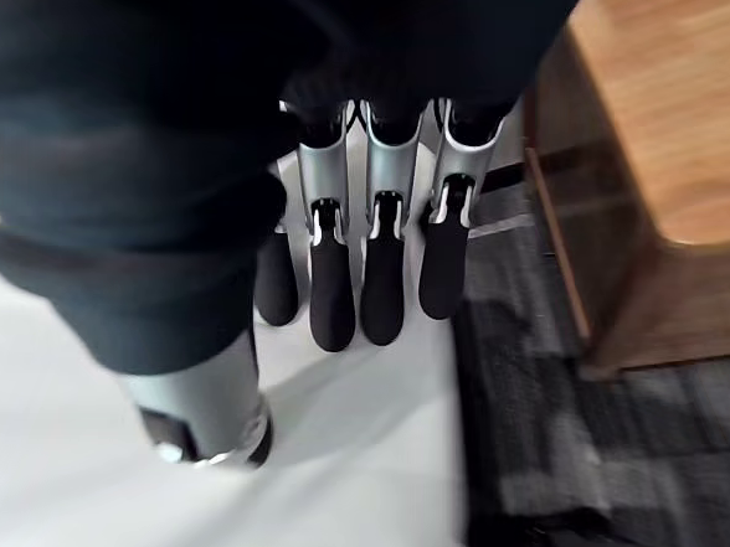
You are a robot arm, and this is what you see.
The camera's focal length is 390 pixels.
- Judging from the image, how far is the surface at column 471, row 146 from the surface at column 183, row 362, in mm? Answer in JSON.
- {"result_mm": 89}
- State how much farther from the camera the surface at column 471, row 146 is than the surface at column 86, row 65. Report lengths in mm. Answer in JSON.
- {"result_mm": 69}
- How far is the surface at column 267, row 174 from me, looking through this camera, in mm? Answer in JSON.
- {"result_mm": 64}
- Guess how far the surface at column 216, row 347 is from the lens. Report lengths in mm. Answer in JSON.
- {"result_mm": 76}
- What distance is the surface at column 0, row 201 from the camera at, in mm? Answer in JSON.
- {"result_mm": 50}
